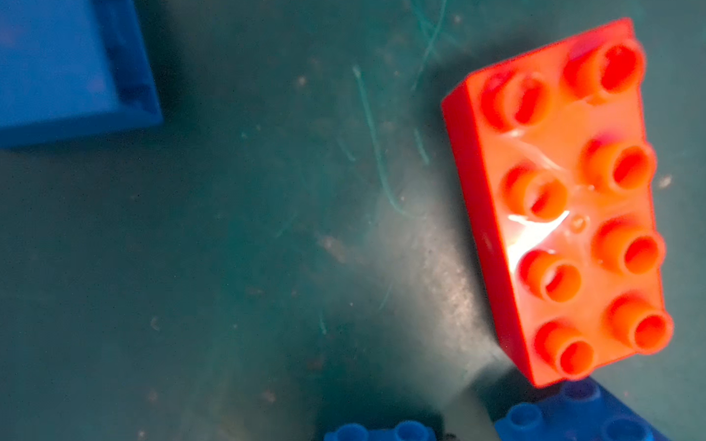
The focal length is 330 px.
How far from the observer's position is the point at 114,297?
3.56 inches

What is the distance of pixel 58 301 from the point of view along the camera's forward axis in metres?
0.09

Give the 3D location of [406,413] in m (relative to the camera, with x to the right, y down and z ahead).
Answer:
(0.016, 0.054, 0.093)

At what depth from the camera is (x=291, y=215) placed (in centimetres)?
8.6

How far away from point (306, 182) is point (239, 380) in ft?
0.18

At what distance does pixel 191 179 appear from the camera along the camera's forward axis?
0.09 metres

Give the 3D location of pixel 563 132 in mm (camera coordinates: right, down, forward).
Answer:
(42, -16, 64)

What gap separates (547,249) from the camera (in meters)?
0.07

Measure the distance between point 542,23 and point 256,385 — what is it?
0.11m

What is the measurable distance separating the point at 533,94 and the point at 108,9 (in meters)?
0.08

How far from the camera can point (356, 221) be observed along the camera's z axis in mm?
85

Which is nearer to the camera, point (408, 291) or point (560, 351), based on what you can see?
point (560, 351)

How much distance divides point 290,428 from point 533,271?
0.260 ft

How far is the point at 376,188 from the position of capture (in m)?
0.08

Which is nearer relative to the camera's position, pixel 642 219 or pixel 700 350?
pixel 642 219

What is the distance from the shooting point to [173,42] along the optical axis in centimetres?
8.0

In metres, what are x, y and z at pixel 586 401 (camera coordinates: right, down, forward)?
(0.063, 0.046, 0.080)

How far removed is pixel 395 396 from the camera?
9.3 centimetres

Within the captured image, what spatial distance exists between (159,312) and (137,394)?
0.03 m

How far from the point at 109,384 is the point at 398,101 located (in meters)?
0.10

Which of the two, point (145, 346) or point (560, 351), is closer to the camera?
point (560, 351)
